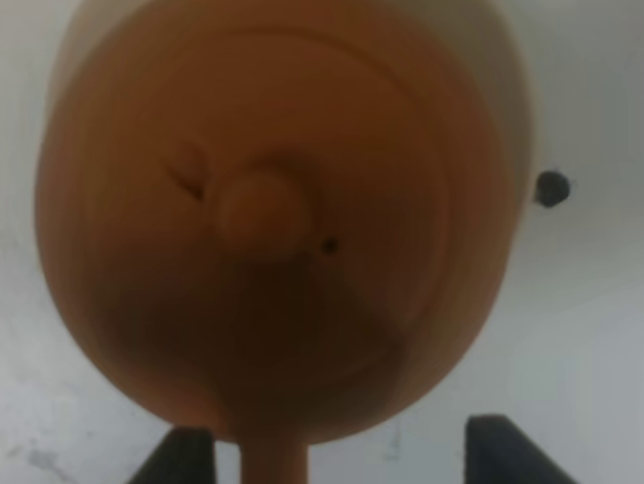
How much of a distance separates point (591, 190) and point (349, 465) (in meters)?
0.090

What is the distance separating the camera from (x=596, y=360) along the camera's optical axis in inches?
7.93

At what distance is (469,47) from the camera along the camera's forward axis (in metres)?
0.186

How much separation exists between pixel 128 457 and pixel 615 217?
0.133 m

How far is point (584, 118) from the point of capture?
19.1cm

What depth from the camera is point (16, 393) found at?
0.667ft

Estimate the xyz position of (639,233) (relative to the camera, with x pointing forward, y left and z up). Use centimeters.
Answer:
(19.6, -7.5, 0.2)

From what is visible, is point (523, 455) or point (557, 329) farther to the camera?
point (557, 329)

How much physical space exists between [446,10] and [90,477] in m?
0.144

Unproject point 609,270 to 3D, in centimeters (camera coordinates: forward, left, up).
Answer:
(19.8, -6.9, -0.7)

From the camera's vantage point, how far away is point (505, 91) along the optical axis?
7.42 inches

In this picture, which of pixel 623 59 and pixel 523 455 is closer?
pixel 523 455

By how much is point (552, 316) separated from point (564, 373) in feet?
0.049

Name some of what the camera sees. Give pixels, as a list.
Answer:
- lid knob (263, 213)

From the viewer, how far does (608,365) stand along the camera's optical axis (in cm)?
20.2

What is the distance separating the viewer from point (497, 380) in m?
0.203

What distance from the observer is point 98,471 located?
20.7 cm
